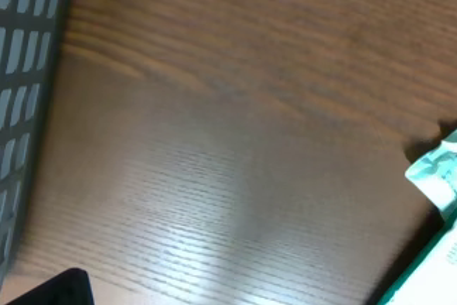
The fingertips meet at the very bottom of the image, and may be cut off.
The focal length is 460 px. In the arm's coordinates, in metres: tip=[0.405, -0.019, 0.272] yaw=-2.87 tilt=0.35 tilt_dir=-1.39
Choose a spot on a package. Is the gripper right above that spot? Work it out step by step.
Package: pixel (440, 172)
Going straight down, the gripper lands at: (266, 136)
Gap right in the picture ≈ 0.134 m
Gap up in the picture ≈ -0.025 m
Picture right, in the arm's axes = (cos(yaw), sin(yaw)) = (cos(-2.87), sin(-2.87)) = (-0.963, -0.268)
Picture up, in the arm's axes = (-sin(yaw), cos(yaw)) = (0.268, -0.963)
Move = gap right × picture right + gap up × picture up = 0.134 × (-0.963, -0.268) + (-0.025) × (0.268, -0.963) = (-0.136, -0.012) m
Target = tip + move = (0.405, -0.019) + (-0.136, -0.012) = (0.269, -0.031) m
Distance to move = √((-0.136)² + (-0.012)²) = 0.137 m
Lined up (within 0.02 m)? 0.137 ≥ 0.02, so no
